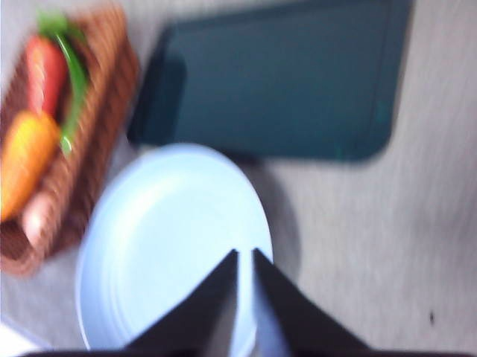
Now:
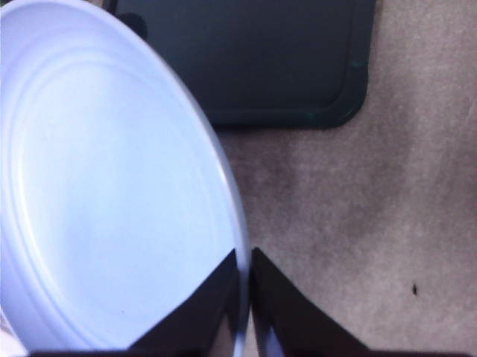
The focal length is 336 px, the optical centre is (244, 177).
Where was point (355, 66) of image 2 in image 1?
[381, 114]
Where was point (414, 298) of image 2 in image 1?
[430, 325]
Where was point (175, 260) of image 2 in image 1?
hidden
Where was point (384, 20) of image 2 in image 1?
[408, 77]
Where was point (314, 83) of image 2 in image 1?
[344, 126]
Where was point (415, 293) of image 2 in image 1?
[432, 320]
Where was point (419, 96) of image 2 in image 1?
[438, 144]
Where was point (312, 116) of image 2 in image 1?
[341, 154]
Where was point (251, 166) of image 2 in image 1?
[281, 196]
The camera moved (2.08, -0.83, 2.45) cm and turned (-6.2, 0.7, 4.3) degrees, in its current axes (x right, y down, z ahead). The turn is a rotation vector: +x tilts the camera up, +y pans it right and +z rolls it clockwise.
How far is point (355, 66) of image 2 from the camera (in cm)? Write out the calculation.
In image 1: (381, 114)
Lens distortion: small
With the camera's turn undone = (381, 114) rotated by (6.2, -0.7, -4.3) degrees = (373, 66)
Shift in x = 373 - 355 = 18 px
Pixels from centre = 373 - 244 = 129 px
Depth = (focal length × move right - pixels from centre × move ahead) / shift = (336 × 2.08 - 129 × 2.45) / 18 = (698.88 - 316.05) / 18 = 382.83 / 18 = 21.3 cm
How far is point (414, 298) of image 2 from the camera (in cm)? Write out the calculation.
In image 1: (430, 325)
Lens distortion: small
With the camera's turn undone = (430, 325) rotated by (6.2, -0.7, -4.3) degrees = (427, 269)
Shift in y = 269 - 298 = -29 px
Pixels from centre = 269 - 177 = 92 px
Depth = (focal length × move down - pixels from centre × move ahead) / shift = (336 × (-0.83) - 92 × 2.45) / (-29) = (-278.88 - 225.4) / (-29) = -504.28 / (-29) = 17.4 cm
